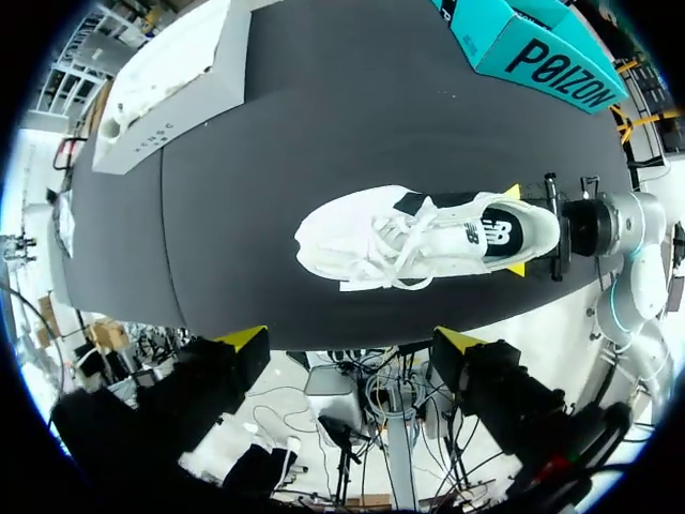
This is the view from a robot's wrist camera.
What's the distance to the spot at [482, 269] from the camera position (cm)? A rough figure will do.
I'd estimate 18 centimeters.
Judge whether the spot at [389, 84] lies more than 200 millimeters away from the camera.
yep
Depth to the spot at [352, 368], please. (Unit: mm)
Looks like 976 millimeters.
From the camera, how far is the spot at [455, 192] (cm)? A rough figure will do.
The camera is 27 centimeters from the spot at [455, 192].
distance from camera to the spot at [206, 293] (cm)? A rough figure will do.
The spot at [206, 293] sits about 32 centimeters away.
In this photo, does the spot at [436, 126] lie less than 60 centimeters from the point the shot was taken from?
yep
